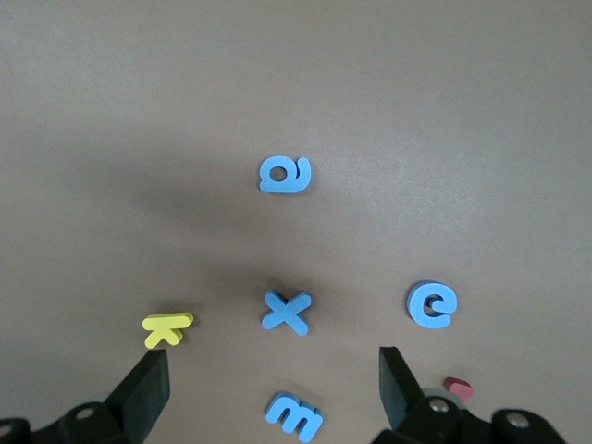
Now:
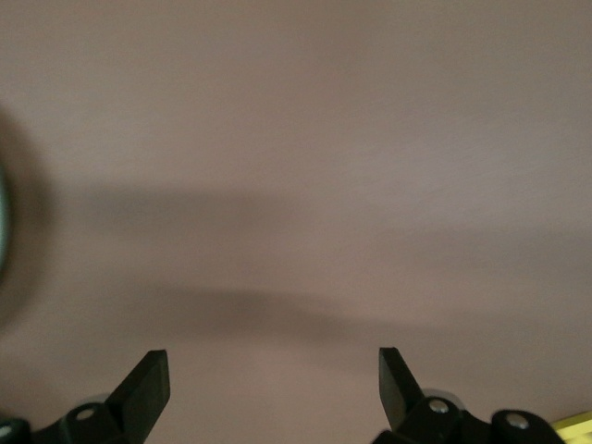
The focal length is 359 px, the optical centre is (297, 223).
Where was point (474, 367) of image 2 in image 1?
[63, 246]
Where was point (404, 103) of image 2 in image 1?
out of view
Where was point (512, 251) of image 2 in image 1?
[117, 134]
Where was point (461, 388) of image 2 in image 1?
[47, 264]
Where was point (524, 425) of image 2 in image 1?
on the gripper
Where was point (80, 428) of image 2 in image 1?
on the gripper
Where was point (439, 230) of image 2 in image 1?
[47, 94]
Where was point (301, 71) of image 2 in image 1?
out of view
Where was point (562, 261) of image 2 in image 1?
[166, 158]
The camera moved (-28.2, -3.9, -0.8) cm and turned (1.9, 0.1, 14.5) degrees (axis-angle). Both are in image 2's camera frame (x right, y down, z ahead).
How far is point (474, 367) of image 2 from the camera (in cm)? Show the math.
Match in image 1: (63, 246)
Lens distortion: small
Corrected for the turn = (63, 246) rotated by (-1.9, -0.1, -14.5) degrees = (76, 316)
Parallax in x = 76 − 474 = -398 px
Pixels from centre = 76 − 297 = -221 px
Depth = (focal length × move right − pixels from centre × move ahead) ÷ parallax = (359 × (-28.2) − (-221) × (-0.8)) ÷ (-398) = (-10123.8 − 176.8) ÷ (-398) = -10300.6 ÷ (-398) = 25.9 cm
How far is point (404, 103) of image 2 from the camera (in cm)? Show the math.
Match in image 1: out of view, so can't triangulate
Depth ≈ 24.0 cm
